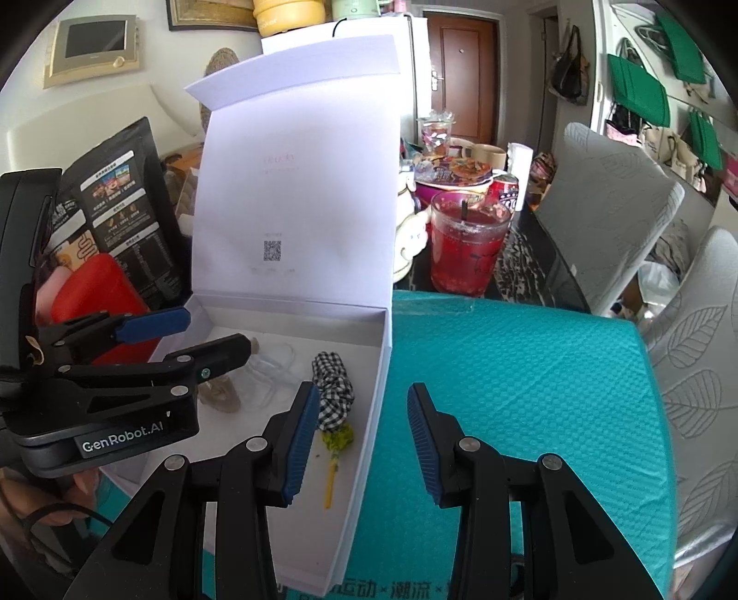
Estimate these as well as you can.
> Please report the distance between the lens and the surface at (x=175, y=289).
328 mm
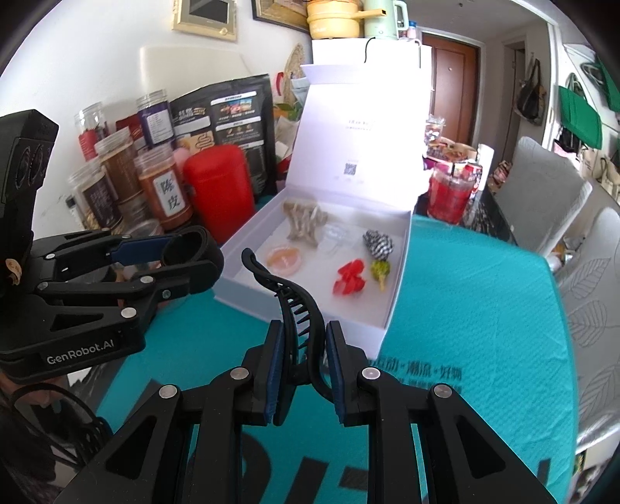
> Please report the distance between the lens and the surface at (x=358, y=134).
346 mm
